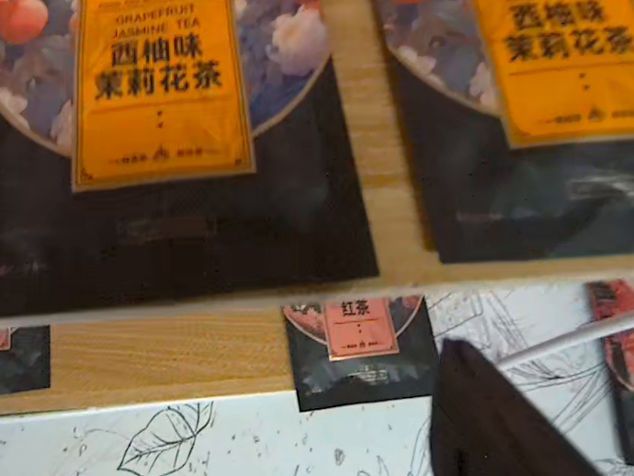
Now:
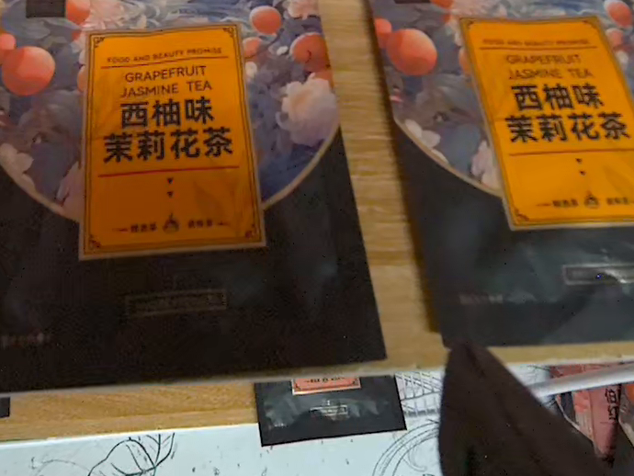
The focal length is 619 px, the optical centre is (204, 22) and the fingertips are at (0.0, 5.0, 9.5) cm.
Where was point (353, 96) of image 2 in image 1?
[346, 27]
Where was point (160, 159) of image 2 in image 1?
[150, 94]
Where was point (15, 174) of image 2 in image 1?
[10, 115]
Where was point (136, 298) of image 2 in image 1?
[127, 225]
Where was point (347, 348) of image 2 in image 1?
[340, 268]
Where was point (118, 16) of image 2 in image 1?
out of view
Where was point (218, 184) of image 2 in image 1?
[207, 115]
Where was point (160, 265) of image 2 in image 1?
[150, 194]
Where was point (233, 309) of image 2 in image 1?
[224, 233]
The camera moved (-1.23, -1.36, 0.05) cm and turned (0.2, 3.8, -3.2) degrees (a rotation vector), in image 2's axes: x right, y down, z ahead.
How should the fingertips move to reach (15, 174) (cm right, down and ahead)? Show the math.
In image 1: (10, 115)
Lens distortion: small
Without the rotation = (10, 115) rotated by (-0.2, -3.8, 3.2) degrees = (-41, 107)
Parallax in y = 107 - 174 = -67 px
Pixels from centre = 107 - 22 = 85 px
Depth = (focal length * move down - pixels from centre * move ahead) / parallax = (619 * (-1.36) - 85 * 0.05) / (-67) = (-841.84 - 4.25) / (-67) = -846.09 / (-67) = 12.6 cm
Right of the camera ~ -3.9 cm
Down from the camera ~ 2.9 cm
Offset = (right, down, depth) - fingertips = (-3.9, 2.9, 12.6) - (0.0, 5.0, 9.5) = (-3.9, -2.1, 3.1) cm
Between the fingers? no
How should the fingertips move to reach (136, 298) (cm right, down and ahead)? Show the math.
In image 1: (127, 225)
Lens distortion: small
Without the rotation = (127, 225) rotated by (-0.2, -3.8, 3.2) degrees = (73, 224)
Parallax in y = 224 - 298 = -74 px
Pixels from centre = 224 - 22 = 202 px
Depth = (focal length * move down - pixels from centre * move ahead) / parallax = (619 * (-1.36) - 202 * 0.05) / (-74) = (-841.84 - 10.1) / (-74) = -851.94 / (-74) = 11.5 cm
Right of the camera ~ -1.3 cm
Down from the camera ~ 4.8 cm
Offset = (right, down, depth) - fingertips = (-1.3, 4.8, 11.5) - (0.0, 5.0, 9.5) = (-1.3, -0.2, 2.0) cm
Between the fingers? no
